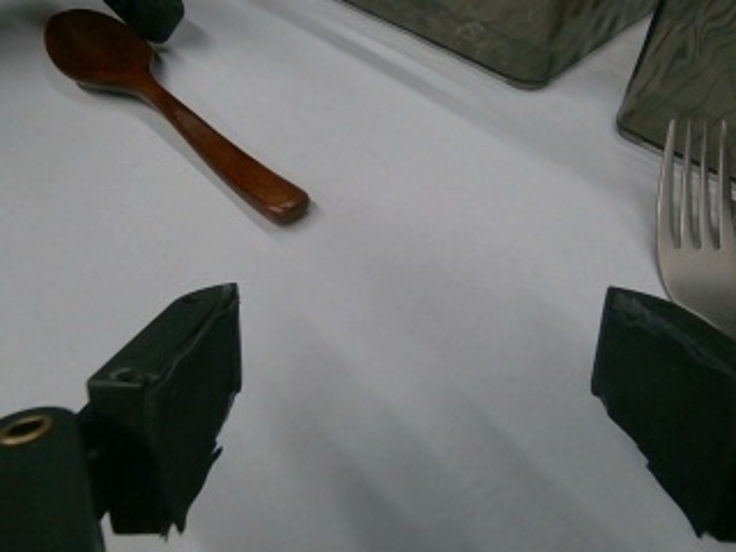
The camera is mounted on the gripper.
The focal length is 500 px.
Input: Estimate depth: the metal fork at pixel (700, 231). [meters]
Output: That's 0.159 meters.
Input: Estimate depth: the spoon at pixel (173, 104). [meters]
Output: That's 0.210 meters.
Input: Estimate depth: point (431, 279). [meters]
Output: That's 0.155 meters.
